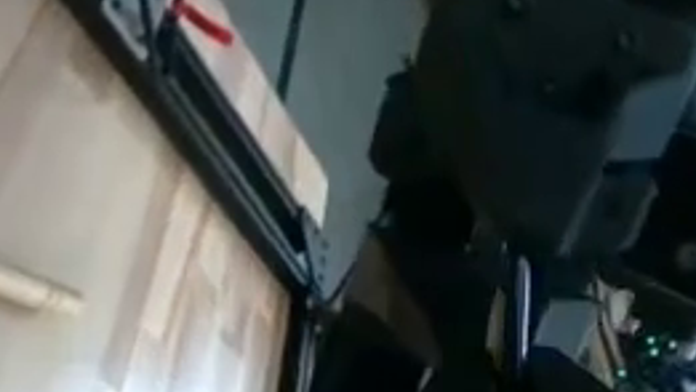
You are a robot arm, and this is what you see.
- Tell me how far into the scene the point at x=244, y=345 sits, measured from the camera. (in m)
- Approx. 0.705 metres.
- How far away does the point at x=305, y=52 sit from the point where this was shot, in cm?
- Approx. 333.4 centimetres.
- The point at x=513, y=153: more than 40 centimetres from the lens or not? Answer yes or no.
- No.
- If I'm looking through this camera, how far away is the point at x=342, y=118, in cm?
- Approx. 355.5 centimetres.
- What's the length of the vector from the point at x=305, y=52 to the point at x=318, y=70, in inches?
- Approx. 4.2 inches.
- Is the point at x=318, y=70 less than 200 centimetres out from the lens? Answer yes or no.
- No.
